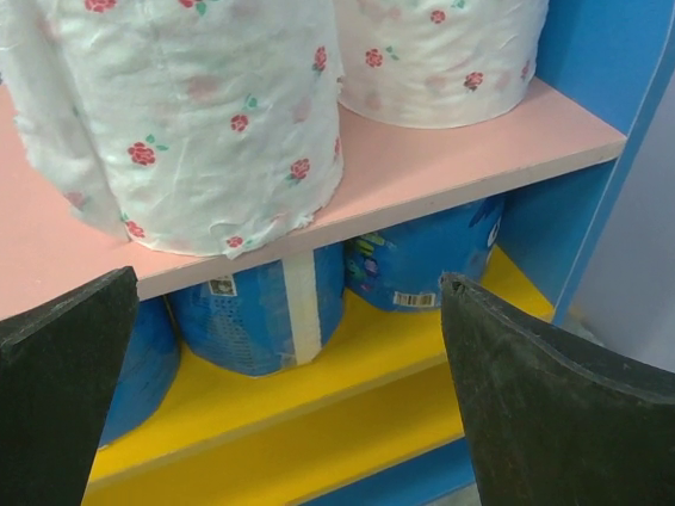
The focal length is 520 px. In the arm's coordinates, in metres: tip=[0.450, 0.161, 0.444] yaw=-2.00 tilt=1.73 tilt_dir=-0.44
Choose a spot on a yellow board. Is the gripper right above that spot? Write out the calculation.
Yellow board: at (222, 405)
Where the gripper would land: (296, 344)
Gap right in the image ≈ -0.058 m
Gap up in the image ≈ 0.050 m (measured in the arm's xy plane; from this camera angle, the point appears below the landing spot)
Image right, in the arm's axes = (cos(yaw), sin(yaw)) = (cos(-2.00), sin(-2.00)) = (-0.416, -0.909)
Image up, in the arm's axes = (-sin(yaw), cos(yaw)) = (0.909, -0.416)
Move = gap right × image right + gap up × image up = -0.058 × (-0.416, -0.909) + 0.050 × (0.909, -0.416) = (0.070, 0.032) m
New position = tip + move = (0.450, 0.161) + (0.070, 0.032) = (0.520, 0.193) m
Distance to move = √(0.070² + 0.032²) = 0.077 m
Lined up (within 0.02 m)? 0.077 ≥ 0.02, so no
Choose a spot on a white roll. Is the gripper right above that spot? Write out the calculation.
White roll: at (155, 35)
Where the gripper would land: (296, 344)
Gap right in the image ≈ -0.029 m
Gap up in the image ≈ 0.036 m
Image right, in the arm's axes = (cos(yaw), sin(yaw)) = (cos(-2.00), sin(-2.00)) = (-0.416, -0.909)
Image up, in the arm's axes = (-sin(yaw), cos(yaw)) = (0.909, -0.416)
Move = gap right × image right + gap up × image up = -0.029 × (-0.416, -0.909) + 0.036 × (0.909, -0.416) = (0.045, 0.011) m
New position = tip + move = (0.450, 0.161) + (0.045, 0.011) = (0.495, 0.172) m
Distance to move = √(0.045² + 0.011²) = 0.046 m
Lined up (within 0.02 m)? 0.046 ≥ 0.02, so no
